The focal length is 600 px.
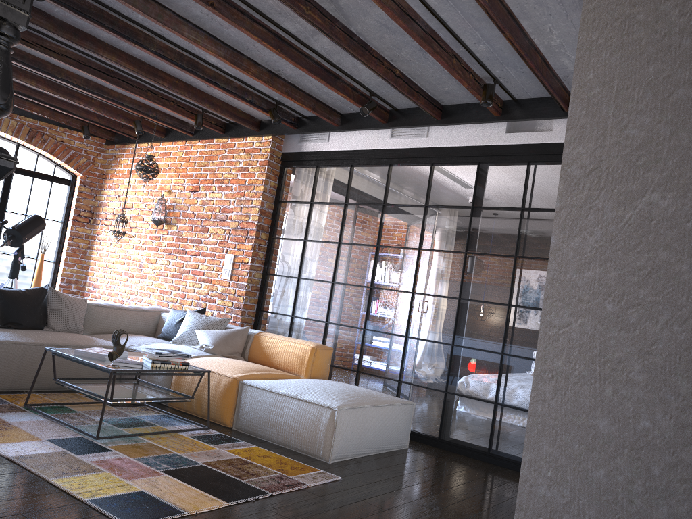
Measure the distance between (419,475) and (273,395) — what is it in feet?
3.57

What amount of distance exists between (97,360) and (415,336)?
8.13 feet

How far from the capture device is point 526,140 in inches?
184

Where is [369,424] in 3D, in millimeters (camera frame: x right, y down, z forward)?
(162, 1083, 4038)

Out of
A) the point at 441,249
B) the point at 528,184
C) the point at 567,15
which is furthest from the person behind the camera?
the point at 441,249

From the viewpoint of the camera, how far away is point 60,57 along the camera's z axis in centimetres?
493

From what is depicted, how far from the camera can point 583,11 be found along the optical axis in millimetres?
663

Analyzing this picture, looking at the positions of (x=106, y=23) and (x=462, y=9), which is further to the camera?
(x=106, y=23)

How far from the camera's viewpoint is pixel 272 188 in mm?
6117

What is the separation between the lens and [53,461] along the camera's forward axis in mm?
2919

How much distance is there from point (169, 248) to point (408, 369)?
127 inches

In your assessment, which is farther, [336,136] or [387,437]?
[336,136]

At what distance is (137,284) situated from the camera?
22.9ft

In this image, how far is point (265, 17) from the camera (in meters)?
3.82

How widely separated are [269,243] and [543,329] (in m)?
5.56

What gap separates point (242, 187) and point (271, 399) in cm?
278

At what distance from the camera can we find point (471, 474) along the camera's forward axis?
13.3 ft

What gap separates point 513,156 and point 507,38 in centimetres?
147

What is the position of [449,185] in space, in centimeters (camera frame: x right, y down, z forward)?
(87, -65, 503)

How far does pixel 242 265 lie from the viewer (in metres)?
6.01

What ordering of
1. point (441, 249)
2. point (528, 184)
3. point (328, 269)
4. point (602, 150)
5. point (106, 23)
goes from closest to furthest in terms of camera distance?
point (602, 150), point (106, 23), point (528, 184), point (441, 249), point (328, 269)

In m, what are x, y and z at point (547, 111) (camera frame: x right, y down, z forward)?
(1.47, -1.11, 4.37)
